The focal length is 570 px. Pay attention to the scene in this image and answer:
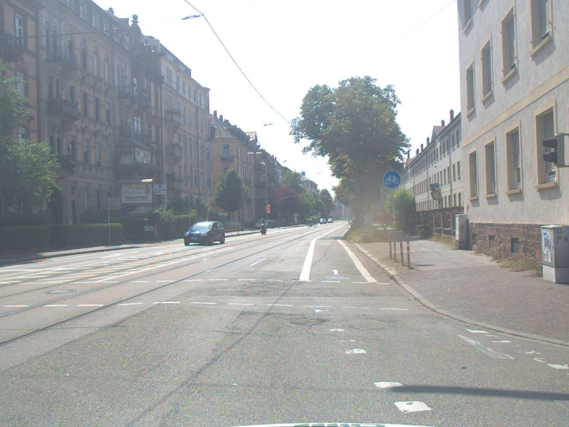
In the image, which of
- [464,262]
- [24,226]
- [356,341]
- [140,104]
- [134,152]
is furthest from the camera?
[140,104]

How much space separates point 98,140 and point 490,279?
42845mm

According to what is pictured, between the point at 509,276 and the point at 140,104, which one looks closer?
the point at 509,276

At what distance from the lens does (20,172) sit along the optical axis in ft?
87.4

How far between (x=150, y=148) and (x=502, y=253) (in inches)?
1990

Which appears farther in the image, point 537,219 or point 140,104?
point 140,104

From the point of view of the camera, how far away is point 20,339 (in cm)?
807

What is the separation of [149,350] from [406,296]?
21.1 feet

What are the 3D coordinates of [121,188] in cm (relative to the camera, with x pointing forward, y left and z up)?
(4630, 1295, 194)

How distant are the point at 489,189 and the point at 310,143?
35.2 metres

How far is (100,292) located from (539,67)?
11215 millimetres

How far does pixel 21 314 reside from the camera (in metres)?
10.7

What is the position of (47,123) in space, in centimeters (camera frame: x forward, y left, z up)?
(4147, 1678, 610)

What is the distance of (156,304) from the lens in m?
10.7

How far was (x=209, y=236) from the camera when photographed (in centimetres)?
3690

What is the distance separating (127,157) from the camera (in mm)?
52993

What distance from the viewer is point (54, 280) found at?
54.4 ft

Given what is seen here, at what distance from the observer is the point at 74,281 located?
1612 centimetres

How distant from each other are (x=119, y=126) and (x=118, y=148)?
83.9 inches

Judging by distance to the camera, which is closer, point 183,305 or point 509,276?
point 183,305

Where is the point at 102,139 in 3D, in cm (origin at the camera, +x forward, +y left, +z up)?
(5041, 1574, 610)

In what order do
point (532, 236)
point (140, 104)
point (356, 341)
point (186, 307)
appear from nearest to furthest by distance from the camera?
point (356, 341), point (186, 307), point (532, 236), point (140, 104)

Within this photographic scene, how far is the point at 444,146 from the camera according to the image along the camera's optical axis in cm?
6440
